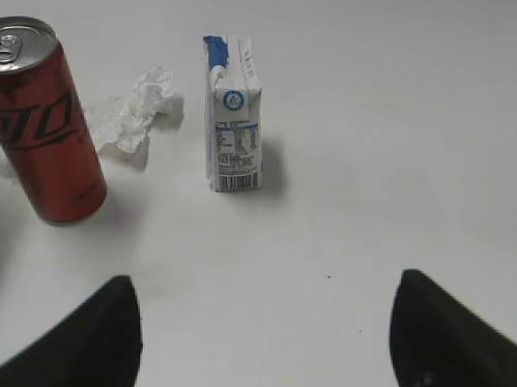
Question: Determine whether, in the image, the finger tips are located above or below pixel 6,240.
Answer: below

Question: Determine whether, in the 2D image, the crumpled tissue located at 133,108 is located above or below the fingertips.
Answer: above

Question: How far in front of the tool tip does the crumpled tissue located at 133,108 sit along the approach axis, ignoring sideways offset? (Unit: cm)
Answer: approx. 33.8cm

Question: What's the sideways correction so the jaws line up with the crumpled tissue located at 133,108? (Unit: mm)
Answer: left 111mm

